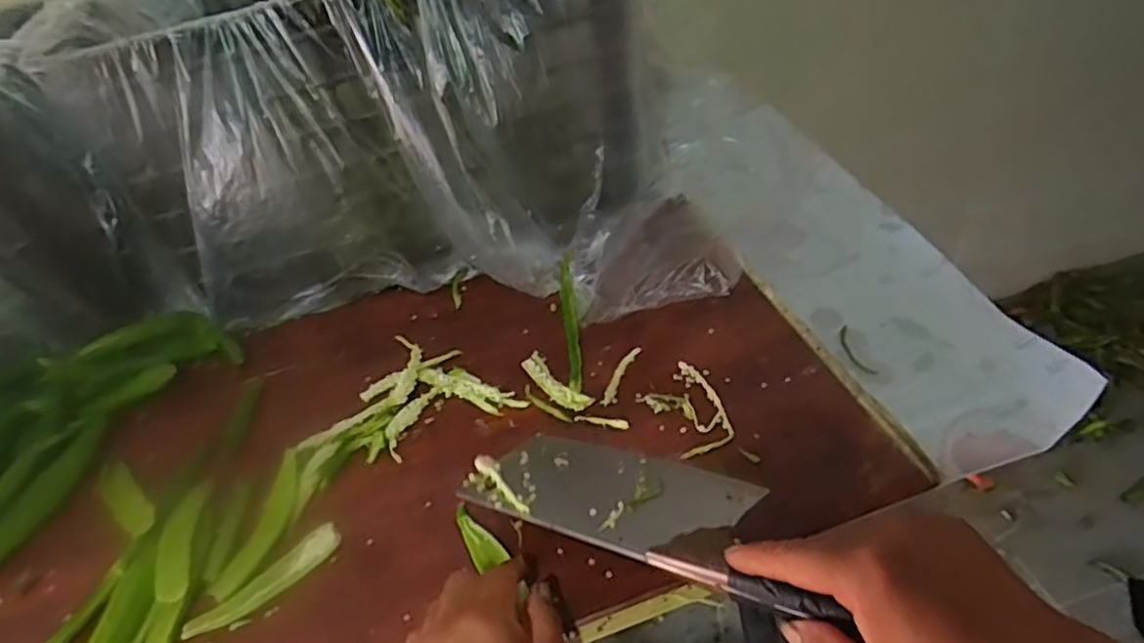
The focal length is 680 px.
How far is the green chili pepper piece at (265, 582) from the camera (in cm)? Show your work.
Edge pixels: (186, 639), (336, 529)
Actual size ~ 12.0 cm
Size in pixels = sqrt((336 - 186)**2 + (639 - 529)**2) = 186 px
Distance = focal length * actual size / size in pixels = 680 * 12.0 / 186 = 43.9 cm
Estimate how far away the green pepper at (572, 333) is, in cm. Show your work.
Edge pixels: (564, 258), (579, 393)
Actual size ~ 11.8 cm
Size in pixels = sqrt((579 - 564)**2 + (393 - 258)**2) = 136 px
Distance = focal length * actual size / size in pixels = 680 * 11.8 / 136 = 59.0 cm
